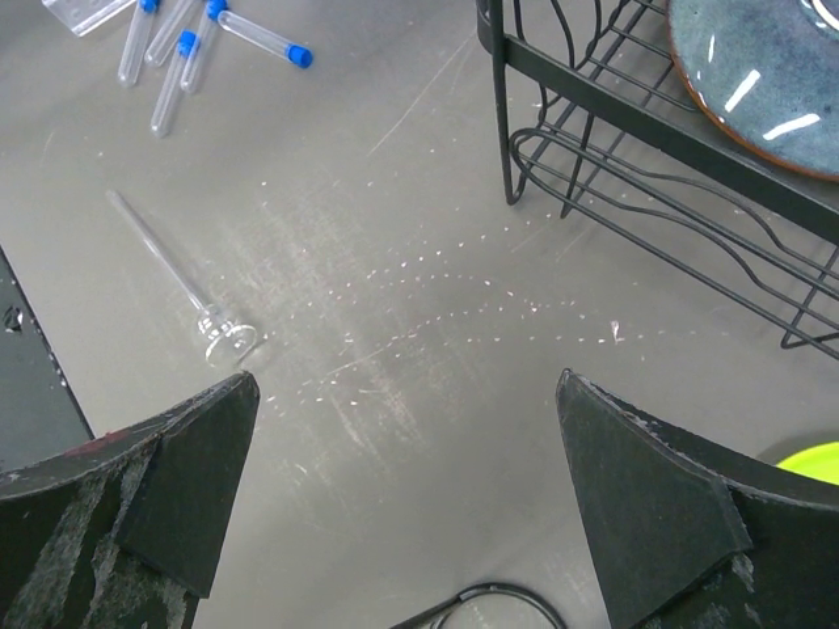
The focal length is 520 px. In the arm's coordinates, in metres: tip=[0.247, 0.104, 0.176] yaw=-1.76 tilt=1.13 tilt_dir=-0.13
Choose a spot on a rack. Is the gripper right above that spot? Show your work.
Rack: at (612, 97)
Going straight down, the gripper lands at: (445, 422)
Offset right in the picture ≈ 0.070 m
Offset up in the picture ≈ 0.099 m
Picture right, in the arm's axes = (cos(yaw), sin(yaw)) = (cos(-1.76), sin(-1.76)) = (-0.188, -0.982)
Picture up, in the arm's axes = (-sin(yaw), cos(yaw)) = (0.982, -0.188)
Move = offset right × picture right + offset up × picture up = 0.070 × (-0.188, -0.982) + 0.099 × (0.982, -0.188) = (0.084, -0.087) m
Goal = tip + move = (0.247, 0.104) + (0.084, -0.087) = (0.331, 0.017) m
Distance to move = √(0.084² + (-0.087)²) = 0.121 m
Lined up (within 0.02 m)? 0.121 ≥ 0.02, so no
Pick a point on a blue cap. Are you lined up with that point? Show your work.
Blue cap: at (298, 55)
Going straight down, the gripper lands at: (445, 422)
Offset right in the picture ≈ -0.103 m
Offset up in the picture ≈ 0.262 m
Picture right, in the arm's axes = (cos(yaw), sin(yaw)) = (cos(-1.76), sin(-1.76)) = (-0.188, -0.982)
Picture up, in the arm's axes = (-sin(yaw), cos(yaw)) = (0.982, -0.188)
Move = offset right × picture right + offset up × picture up = -0.103 × (-0.188, -0.982) + 0.262 × (0.982, -0.188) = (0.277, 0.052) m
Goal = tip + move = (0.247, 0.104) + (0.277, 0.052) = (0.524, 0.156) m
Distance to move = √(0.277² + 0.052²) = 0.282 m
Lined up (within 0.02 m)? 0.282 ≥ 0.02, so no
